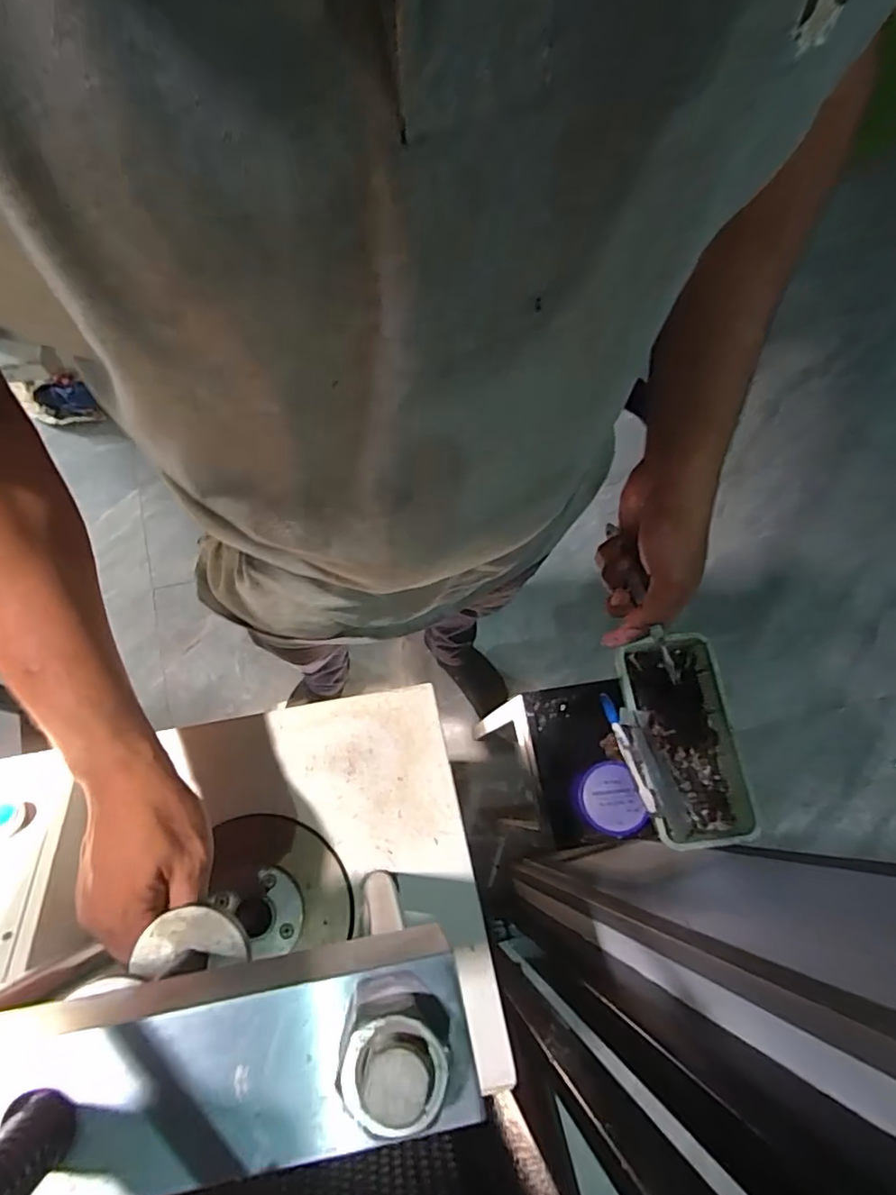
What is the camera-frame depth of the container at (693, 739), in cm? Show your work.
Edges: (651, 629), (711, 848)
Actual span parallel to the image plane ≈ 30.8 cm
Apparent span = √((711 − 651)² + (848 − 629)²) = 227 px
Focal length ≈ 580 px
Depth = focal length × actual span ÷ apparent span = 580 × 30.8 ÷ 227 = 78.7 cm
